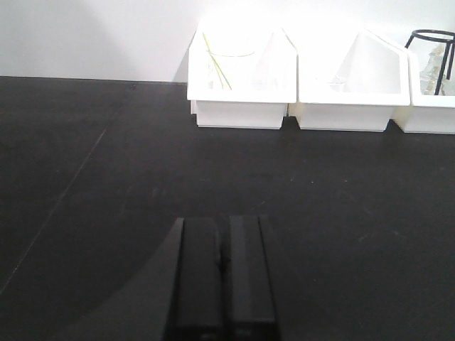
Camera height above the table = 24 centimeters
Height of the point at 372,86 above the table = 5 centimeters
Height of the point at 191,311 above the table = 17 centimeters
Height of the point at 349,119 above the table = 2 centimeters
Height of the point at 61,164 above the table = 0 centimeters
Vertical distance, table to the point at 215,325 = 17 centimeters
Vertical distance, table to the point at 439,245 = 0 centimeters
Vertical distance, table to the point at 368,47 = 9 centimeters
